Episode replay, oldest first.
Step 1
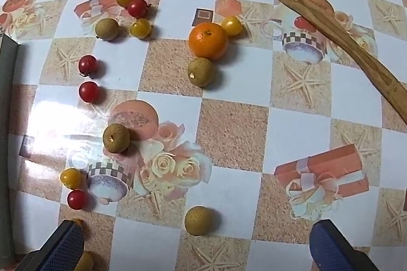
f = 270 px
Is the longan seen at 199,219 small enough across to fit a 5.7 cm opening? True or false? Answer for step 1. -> true
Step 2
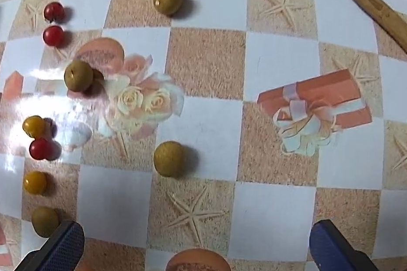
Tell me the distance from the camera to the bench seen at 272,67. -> 21.2 cm
